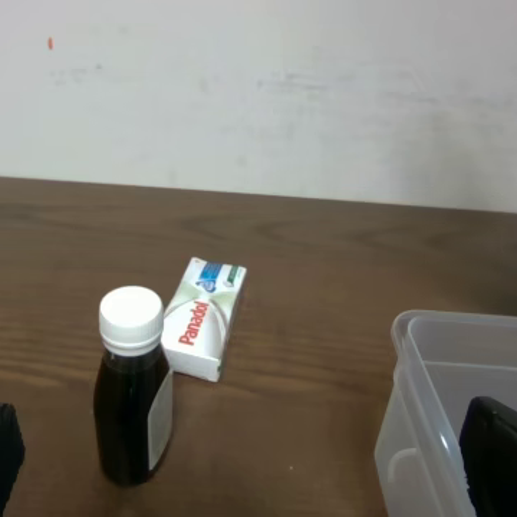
Would you disagree or agree with calling it a mistake to say the white cap near (x=129, y=306) is right of the gripper from the camera's view?
Answer:
Agree.
Scanning this photo from bottom to top, which of the white cap near (x=129, y=306) or the bottle near (x=132, y=395) do you reach last?
Answer:
The white cap.
